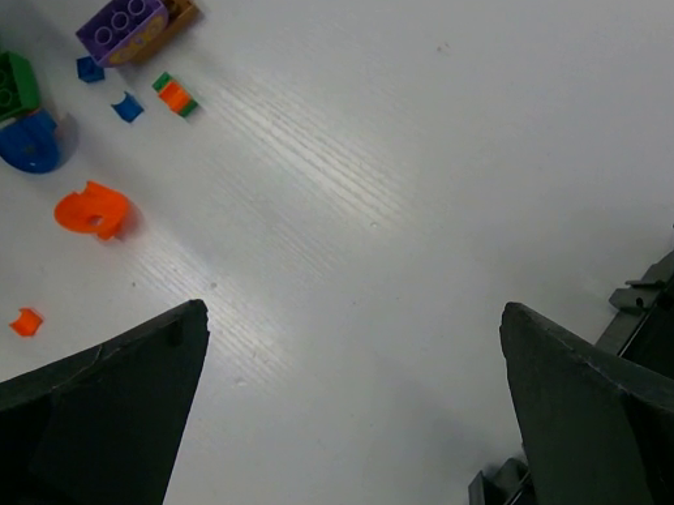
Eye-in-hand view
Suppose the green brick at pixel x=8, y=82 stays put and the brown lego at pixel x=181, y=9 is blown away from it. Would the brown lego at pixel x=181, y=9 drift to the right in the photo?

Yes.

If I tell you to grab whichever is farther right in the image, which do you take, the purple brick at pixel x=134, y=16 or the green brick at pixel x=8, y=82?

The purple brick.

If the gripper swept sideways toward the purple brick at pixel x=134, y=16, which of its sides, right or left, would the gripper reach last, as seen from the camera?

Left.

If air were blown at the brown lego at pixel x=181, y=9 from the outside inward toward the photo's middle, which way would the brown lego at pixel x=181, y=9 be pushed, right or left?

Right.

